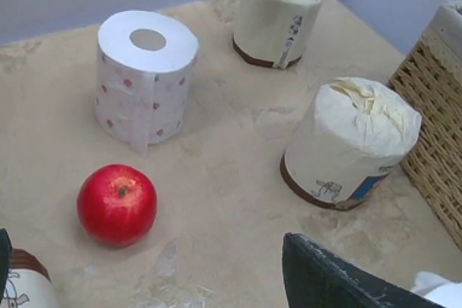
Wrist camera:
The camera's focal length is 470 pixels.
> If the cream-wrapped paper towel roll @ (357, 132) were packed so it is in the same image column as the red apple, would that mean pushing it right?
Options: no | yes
no
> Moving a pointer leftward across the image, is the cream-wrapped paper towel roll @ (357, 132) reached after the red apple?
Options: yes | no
no
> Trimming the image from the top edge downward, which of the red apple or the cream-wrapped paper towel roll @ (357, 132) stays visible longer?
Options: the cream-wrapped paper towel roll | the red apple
the red apple
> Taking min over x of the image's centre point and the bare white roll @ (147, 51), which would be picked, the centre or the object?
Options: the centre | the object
the object
